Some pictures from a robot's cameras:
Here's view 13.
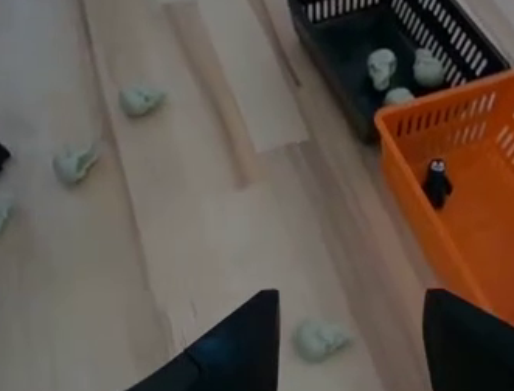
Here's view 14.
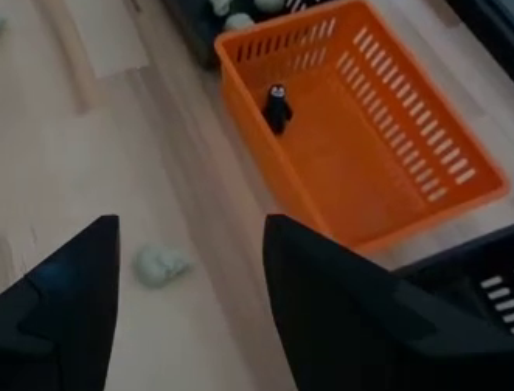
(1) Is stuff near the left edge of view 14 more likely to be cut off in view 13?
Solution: no
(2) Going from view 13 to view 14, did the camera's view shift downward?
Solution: yes
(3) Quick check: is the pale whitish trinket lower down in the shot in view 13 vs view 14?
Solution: yes
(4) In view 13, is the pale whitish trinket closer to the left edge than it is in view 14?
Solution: no
